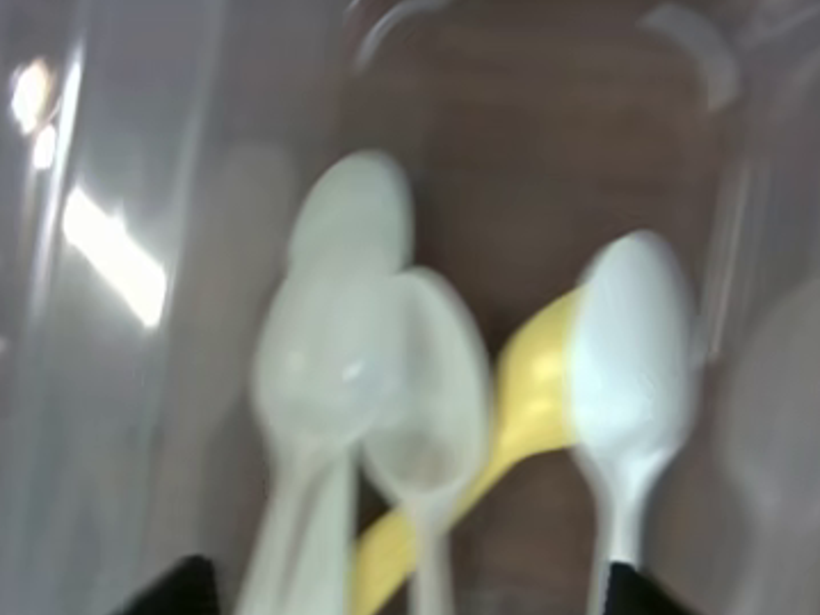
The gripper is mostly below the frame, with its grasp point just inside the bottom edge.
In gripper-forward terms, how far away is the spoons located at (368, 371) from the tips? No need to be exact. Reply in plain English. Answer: Looks like 10 cm.
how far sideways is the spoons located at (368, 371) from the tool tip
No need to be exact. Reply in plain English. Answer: Roughly 1 cm to the left for the spoons located at (368, 371).
